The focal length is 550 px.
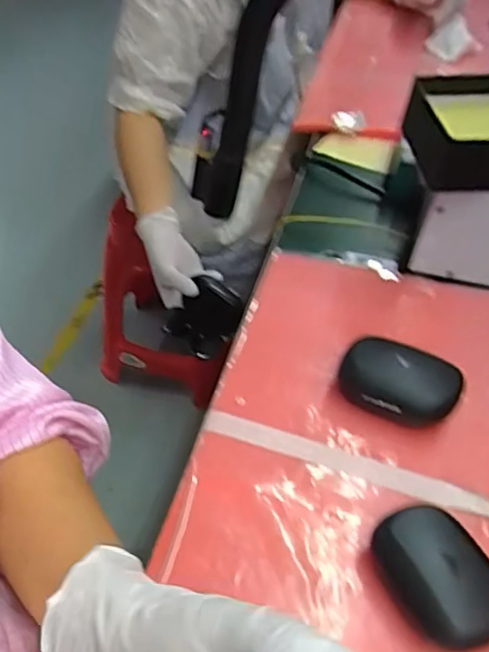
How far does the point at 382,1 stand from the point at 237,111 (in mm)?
640

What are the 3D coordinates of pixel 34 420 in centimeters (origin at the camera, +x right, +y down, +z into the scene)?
(-12.0, 5.4, 29.7)

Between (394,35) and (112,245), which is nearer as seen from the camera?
(394,35)

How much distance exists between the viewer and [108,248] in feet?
4.106

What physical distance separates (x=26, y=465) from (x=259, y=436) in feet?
0.584

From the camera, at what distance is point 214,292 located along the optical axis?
2.344ft

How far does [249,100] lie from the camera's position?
0.546 meters

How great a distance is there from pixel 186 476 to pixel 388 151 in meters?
0.497

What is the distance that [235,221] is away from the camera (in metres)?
1.048

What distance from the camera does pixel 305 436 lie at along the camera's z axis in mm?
410

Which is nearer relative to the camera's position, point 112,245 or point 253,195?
point 253,195

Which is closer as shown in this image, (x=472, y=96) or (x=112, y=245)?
(x=472, y=96)

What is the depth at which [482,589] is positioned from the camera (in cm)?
29.9

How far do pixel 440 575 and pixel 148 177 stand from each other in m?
0.710

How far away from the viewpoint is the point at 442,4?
980 millimetres

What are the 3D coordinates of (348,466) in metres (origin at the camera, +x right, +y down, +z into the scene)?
(0.073, 0.103, 0.391)

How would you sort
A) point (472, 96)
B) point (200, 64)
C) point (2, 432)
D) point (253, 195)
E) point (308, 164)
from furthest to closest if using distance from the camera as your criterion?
1. point (253, 195)
2. point (200, 64)
3. point (308, 164)
4. point (472, 96)
5. point (2, 432)

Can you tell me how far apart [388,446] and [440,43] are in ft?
2.401

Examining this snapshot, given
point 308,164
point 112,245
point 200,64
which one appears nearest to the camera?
point 308,164

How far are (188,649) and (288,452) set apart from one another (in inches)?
8.99

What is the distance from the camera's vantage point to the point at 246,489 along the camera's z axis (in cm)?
36.4

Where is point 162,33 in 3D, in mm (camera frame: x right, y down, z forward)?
(-120, -382, 859)

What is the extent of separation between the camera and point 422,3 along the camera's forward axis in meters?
1.001
